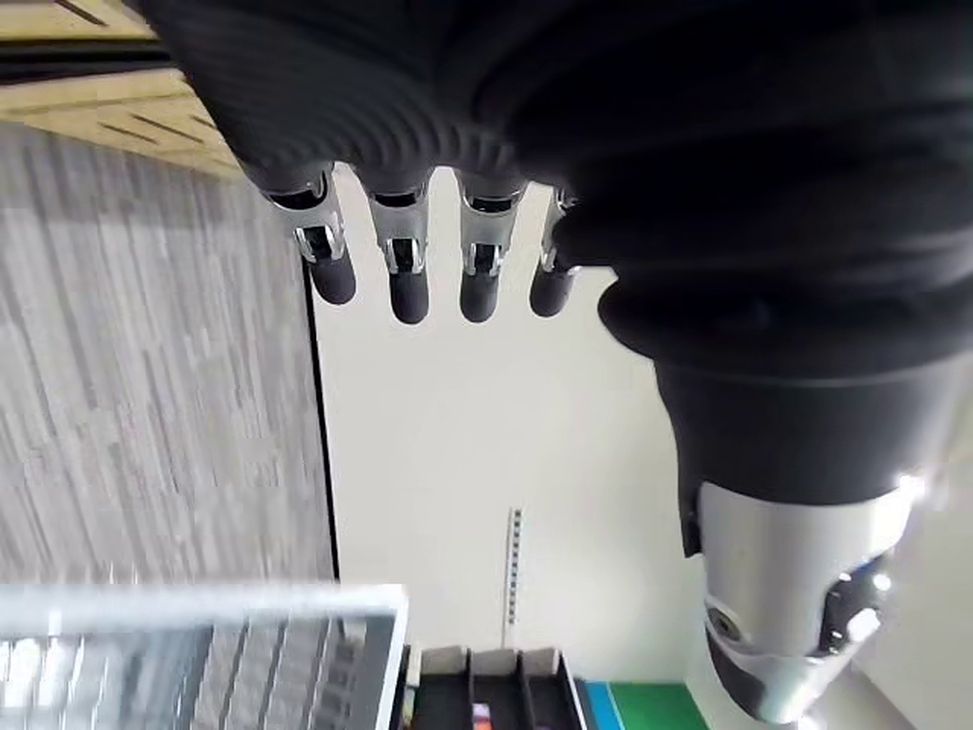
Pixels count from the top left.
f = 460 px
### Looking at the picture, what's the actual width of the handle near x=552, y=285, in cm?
1.7 cm

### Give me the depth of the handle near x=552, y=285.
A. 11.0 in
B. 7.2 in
B

